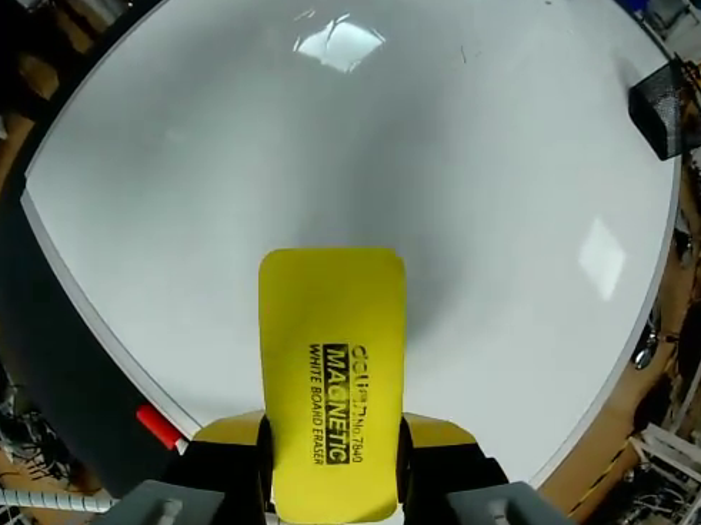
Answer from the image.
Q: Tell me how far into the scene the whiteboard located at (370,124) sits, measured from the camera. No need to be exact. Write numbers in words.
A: Eighteen centimetres
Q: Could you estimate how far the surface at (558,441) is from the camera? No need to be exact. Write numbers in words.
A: Sixteen centimetres
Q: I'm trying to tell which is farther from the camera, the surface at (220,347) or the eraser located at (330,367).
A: The surface at (220,347)
